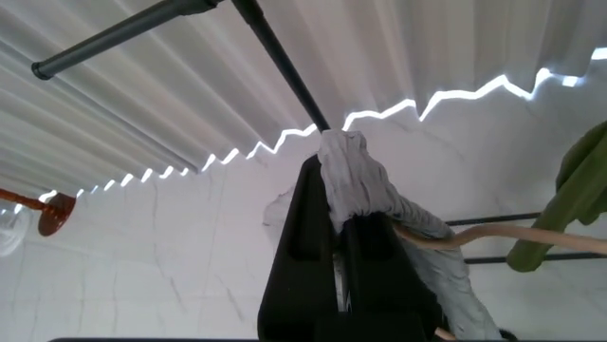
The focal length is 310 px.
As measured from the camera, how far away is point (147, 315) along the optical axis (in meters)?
1.554

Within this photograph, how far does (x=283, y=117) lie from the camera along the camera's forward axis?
1534 millimetres

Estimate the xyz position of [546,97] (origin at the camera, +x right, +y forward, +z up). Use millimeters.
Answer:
(975, 1203, 298)

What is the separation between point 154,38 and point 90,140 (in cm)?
91.7

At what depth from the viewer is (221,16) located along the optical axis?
3.416 feet

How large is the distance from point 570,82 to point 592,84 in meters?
0.067

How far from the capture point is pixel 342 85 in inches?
52.31

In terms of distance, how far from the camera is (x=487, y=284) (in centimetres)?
104.1

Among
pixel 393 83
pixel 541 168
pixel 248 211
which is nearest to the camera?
pixel 541 168

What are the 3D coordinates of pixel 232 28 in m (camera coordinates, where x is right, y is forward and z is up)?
(-0.248, 1.083, 0.515)

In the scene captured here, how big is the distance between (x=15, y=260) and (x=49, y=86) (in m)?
1.875

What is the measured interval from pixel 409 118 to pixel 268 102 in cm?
65.9

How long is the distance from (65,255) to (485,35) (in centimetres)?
270.3

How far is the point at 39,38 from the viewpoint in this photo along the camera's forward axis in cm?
109.6

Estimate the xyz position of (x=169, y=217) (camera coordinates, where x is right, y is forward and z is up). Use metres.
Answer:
(-0.800, 1.825, -0.271)

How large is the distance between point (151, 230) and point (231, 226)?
0.610 metres

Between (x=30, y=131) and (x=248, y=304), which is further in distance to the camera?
(x=30, y=131)

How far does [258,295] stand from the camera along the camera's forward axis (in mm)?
1351

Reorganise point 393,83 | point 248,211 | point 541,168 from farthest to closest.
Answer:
1. point 248,211
2. point 393,83
3. point 541,168

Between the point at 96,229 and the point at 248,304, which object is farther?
the point at 96,229

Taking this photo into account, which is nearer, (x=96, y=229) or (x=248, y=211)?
(x=248, y=211)

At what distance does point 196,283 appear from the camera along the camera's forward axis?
152.5cm

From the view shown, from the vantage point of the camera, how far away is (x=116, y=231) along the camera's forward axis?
1.967 metres
